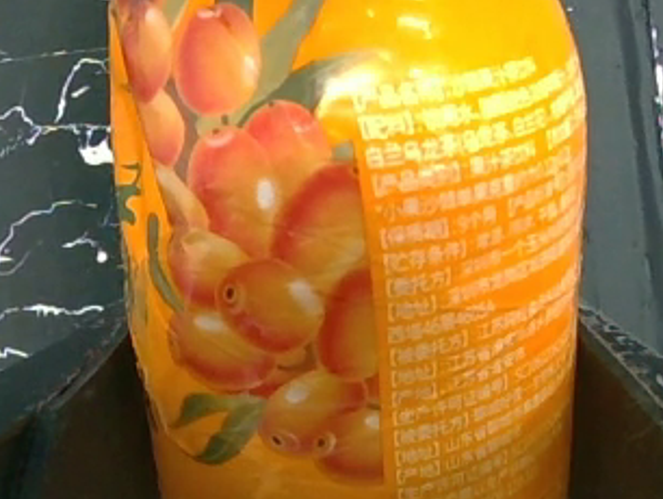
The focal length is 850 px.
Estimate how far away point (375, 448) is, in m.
0.097
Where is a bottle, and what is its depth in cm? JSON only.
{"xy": [347, 98], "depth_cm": 8.2}
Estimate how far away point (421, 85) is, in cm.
8.4
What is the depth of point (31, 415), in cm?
8.7
